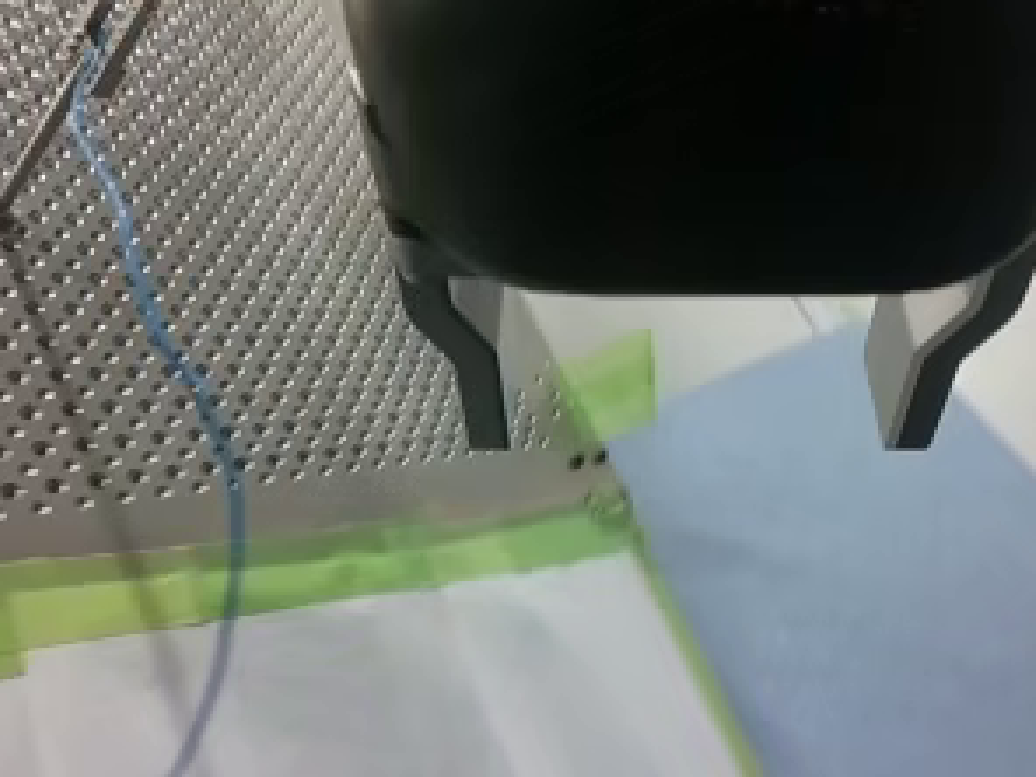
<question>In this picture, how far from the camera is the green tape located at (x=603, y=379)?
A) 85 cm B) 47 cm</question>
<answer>A) 85 cm</answer>
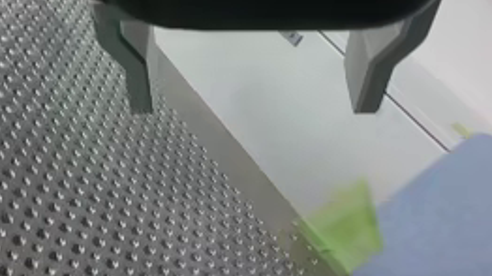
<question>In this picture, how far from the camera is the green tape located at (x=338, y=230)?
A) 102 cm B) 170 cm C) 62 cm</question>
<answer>C) 62 cm</answer>
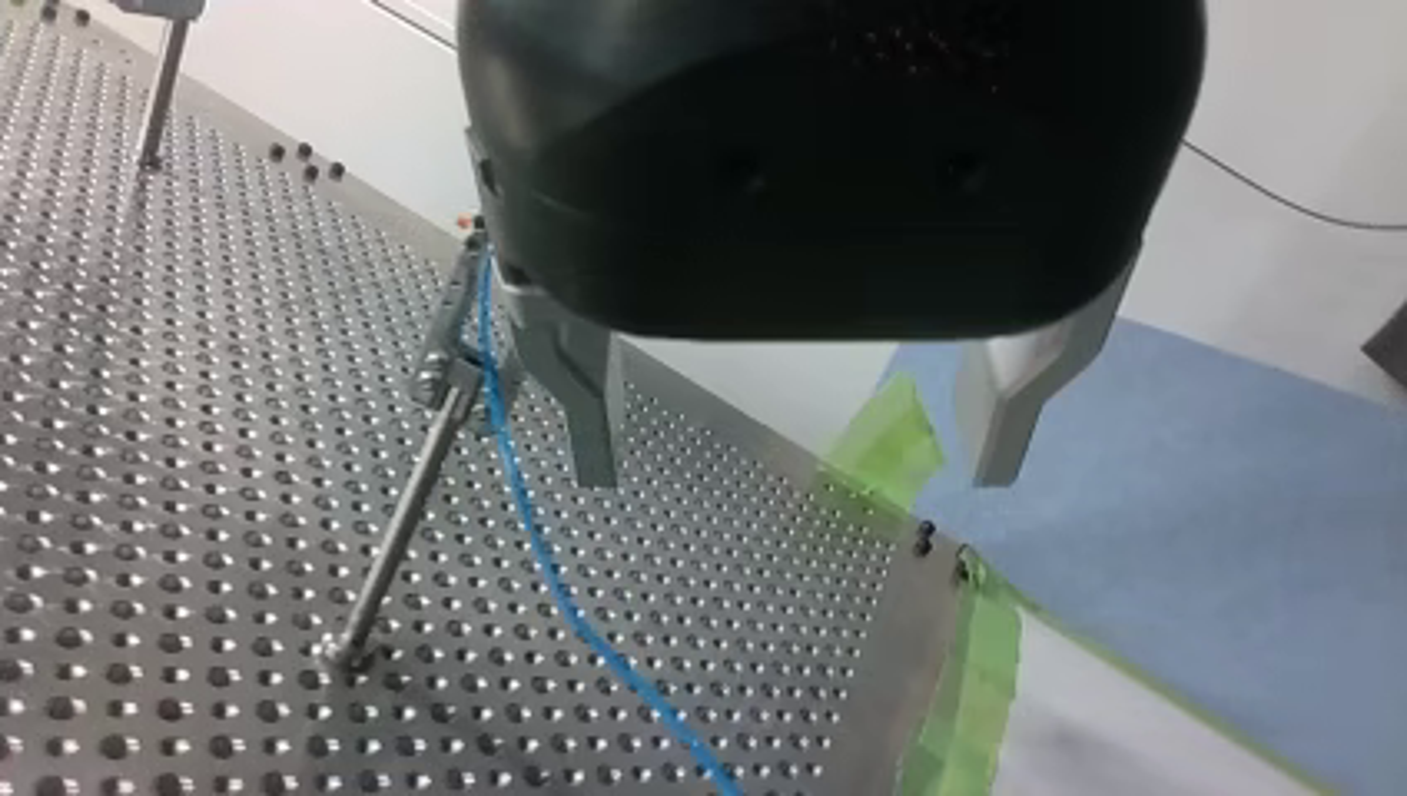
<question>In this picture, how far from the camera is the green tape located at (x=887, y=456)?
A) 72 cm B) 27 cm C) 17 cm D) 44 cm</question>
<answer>A) 72 cm</answer>
